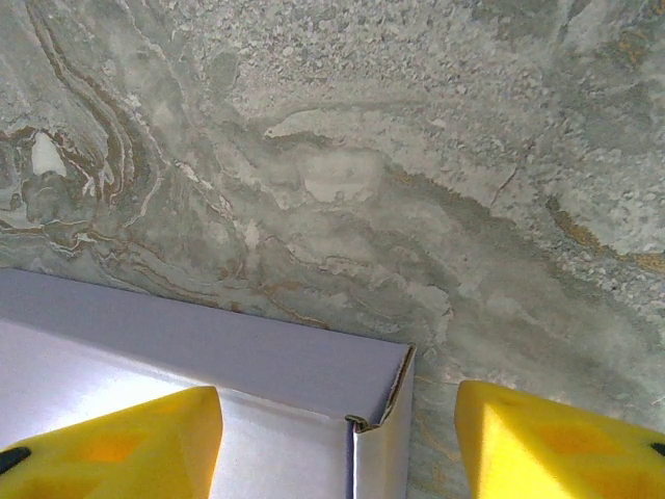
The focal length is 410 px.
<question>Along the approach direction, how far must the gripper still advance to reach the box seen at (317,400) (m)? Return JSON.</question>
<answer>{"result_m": 0.007}</answer>
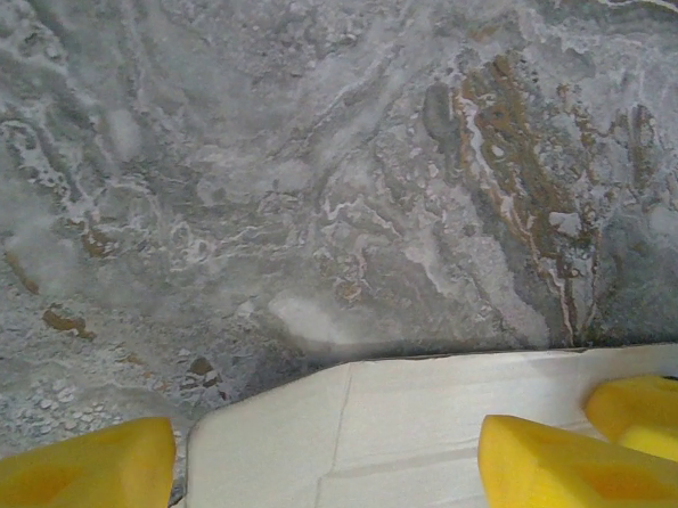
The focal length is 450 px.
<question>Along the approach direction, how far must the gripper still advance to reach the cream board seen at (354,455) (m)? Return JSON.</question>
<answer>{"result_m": 0.034}</answer>
